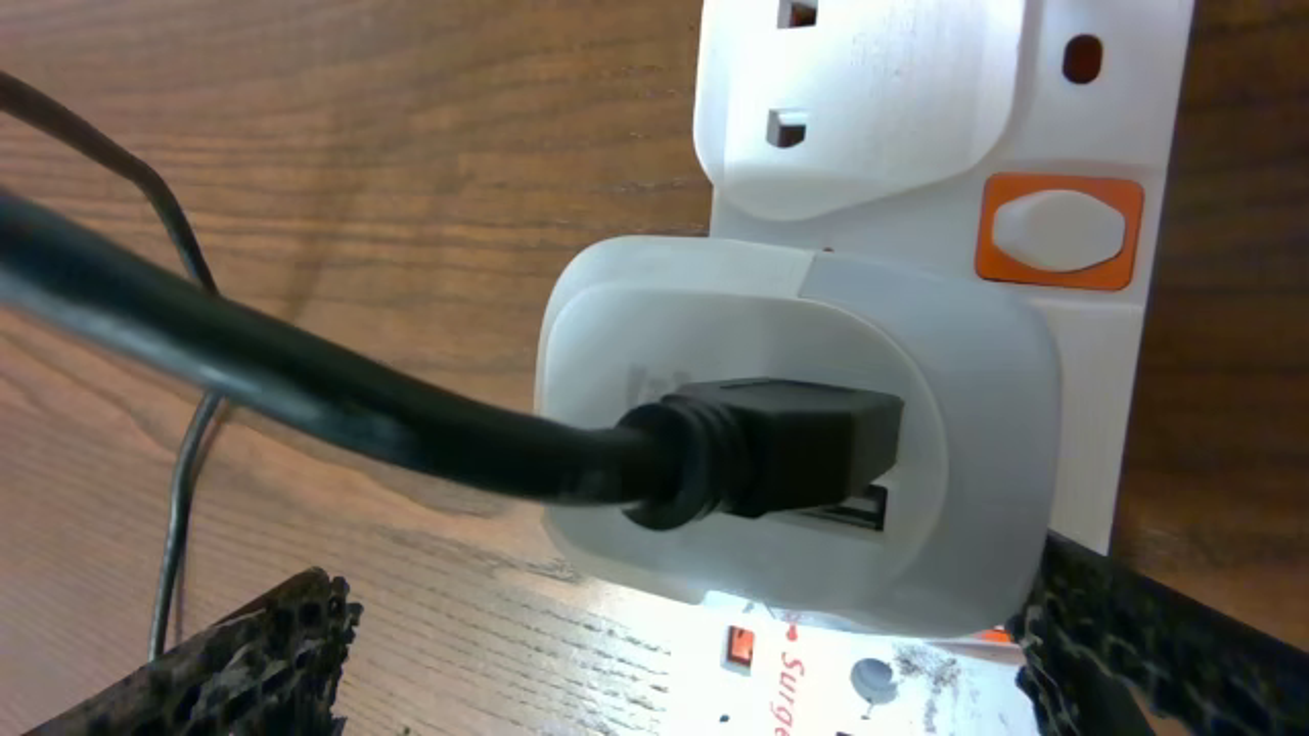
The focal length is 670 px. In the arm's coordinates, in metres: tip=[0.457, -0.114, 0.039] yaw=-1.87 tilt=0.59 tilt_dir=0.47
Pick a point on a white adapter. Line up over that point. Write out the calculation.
White adapter: pixel (999, 430)
Going straight down, the gripper lands at: (646, 608)
Gap right in the picture ≈ 0.044 m
Gap up in the picture ≈ 0.028 m
Picture right, in the arm's axes = (cos(yaw), sin(yaw)) = (cos(-1.87), sin(-1.87)) = (-0.295, -0.956)
Picture up, in the arm's axes = (-sin(yaw), cos(yaw)) = (0.956, -0.295)
Move = gap right × picture right + gap up × picture up = 0.044 × (-0.295, -0.956) + 0.028 × (0.956, -0.295) = (0.014, -0.050) m
New position = tip + move = (0.457, -0.114) + (0.014, -0.050) = (0.471, -0.164) m
Distance to move = √(0.014² + (-0.050)²) = 0.052 m
Lined up before the move (within 0.02 m)? 0.052 ≥ 0.02, so no
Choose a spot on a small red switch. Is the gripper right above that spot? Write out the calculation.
Small red switch: pixel (739, 645)
Going straight down, the gripper lands at: (646, 608)
Gap right in the picture ≈ 0.006 m
Gap up in the picture ≈ -0.015 m
Picture right, in the arm's axes = (cos(yaw), sin(yaw)) = (cos(-1.87), sin(-1.87)) = (-0.295, -0.956)
Picture up, in the arm's axes = (-sin(yaw), cos(yaw)) = (0.956, -0.295)
Move = gap right × picture right + gap up × picture up = 0.006 × (-0.295, -0.956) + (-0.015) × (0.956, -0.295) = (-0.016, -0.001) m
New position = tip + move = (0.457, -0.114) + (-0.016, -0.001) = (0.441, -0.115) m
Distance to move = √((-0.016)² + (-0.001)²) = 0.016 m
Lined up (within 0.02 m)? 0.016 < 0.02, so yes
